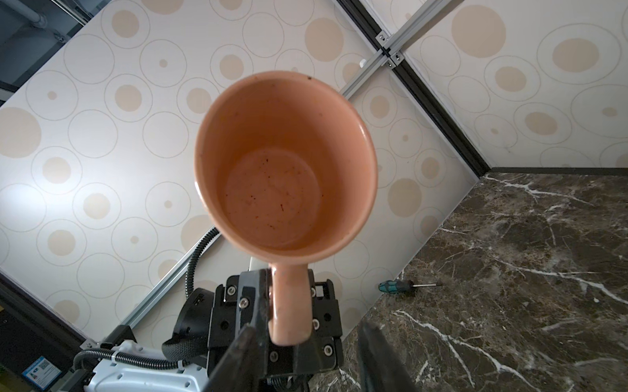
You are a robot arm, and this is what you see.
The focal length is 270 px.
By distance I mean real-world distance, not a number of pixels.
Input: Point (x=480, y=124) is how far from point (x=349, y=11)? Tell me briefly.
Output: Point (x=349, y=11) and point (x=480, y=124) are 43.7 centimeters apart.
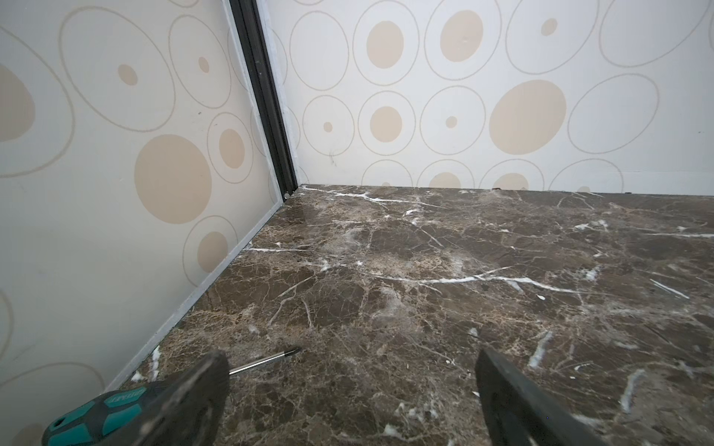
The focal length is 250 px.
Input: Point (x=484, y=242) is how far from point (x=419, y=395)? Tell me briefly.
Output: Point (x=419, y=395) and point (x=484, y=242) are 20.1 centimeters apart.
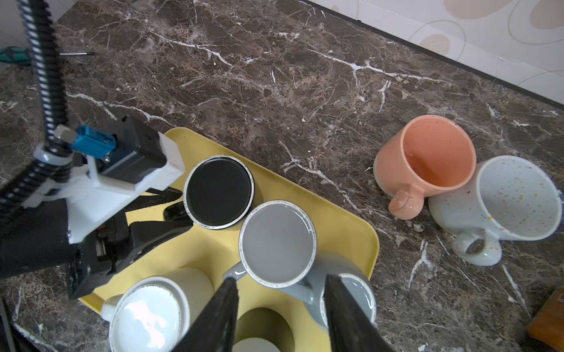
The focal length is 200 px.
Input: Point (x=162, y=202) is how far from point (x=350, y=207)? Tell me briefly.
Output: Point (x=350, y=207) and point (x=162, y=202) are 26.8 centimeters apart.
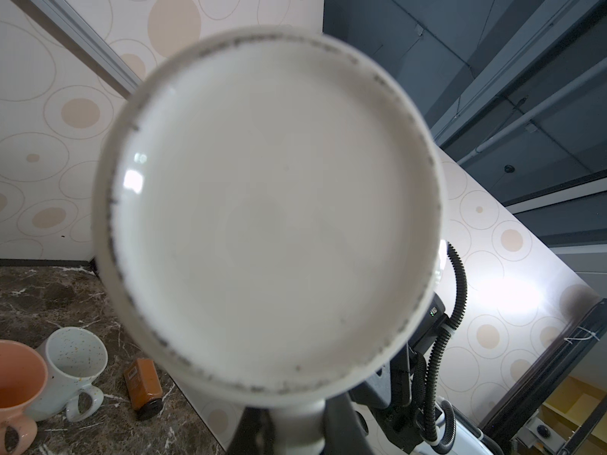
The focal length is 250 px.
Input: Point (x=4, y=173) is how far from point (x=76, y=240)? Tell me briefly.
Output: Point (x=76, y=240) and point (x=4, y=173) are 25.4 centimeters apart.
